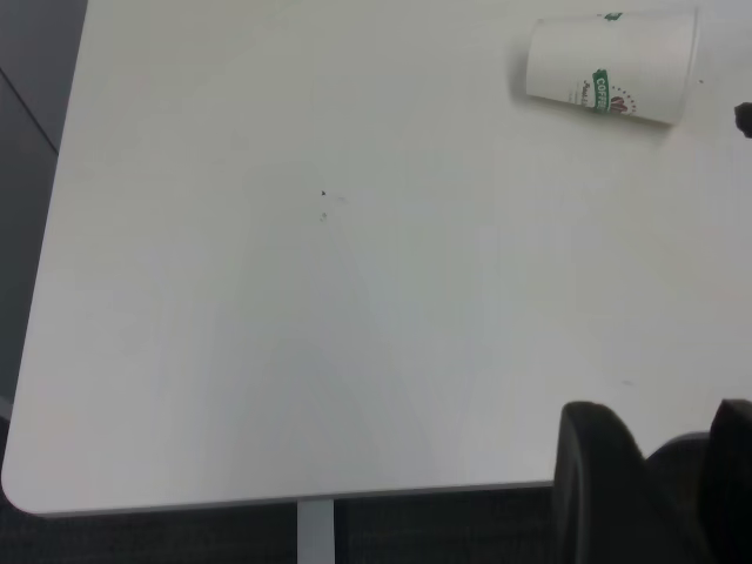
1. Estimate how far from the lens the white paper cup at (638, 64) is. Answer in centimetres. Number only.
52.5
